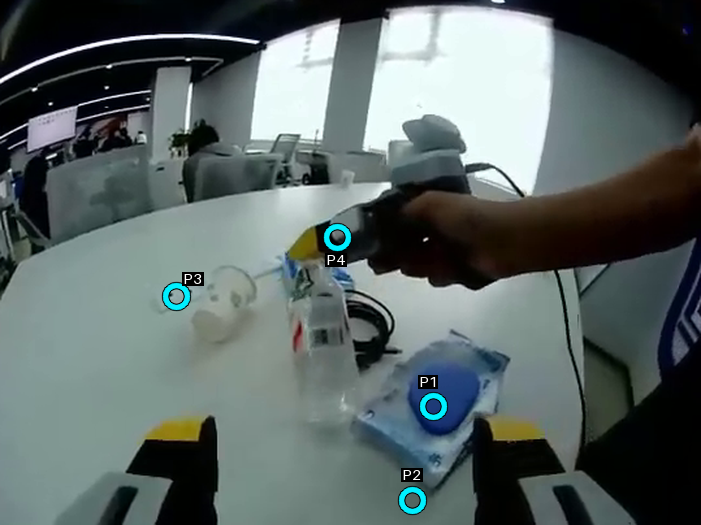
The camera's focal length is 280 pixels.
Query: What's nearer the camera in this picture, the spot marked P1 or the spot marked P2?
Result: The spot marked P2.
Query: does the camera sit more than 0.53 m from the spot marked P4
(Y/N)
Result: N.
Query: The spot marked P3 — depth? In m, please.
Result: 0.39 m.
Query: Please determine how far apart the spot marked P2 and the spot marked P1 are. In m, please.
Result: 0.11 m.
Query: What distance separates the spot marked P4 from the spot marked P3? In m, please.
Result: 0.33 m.
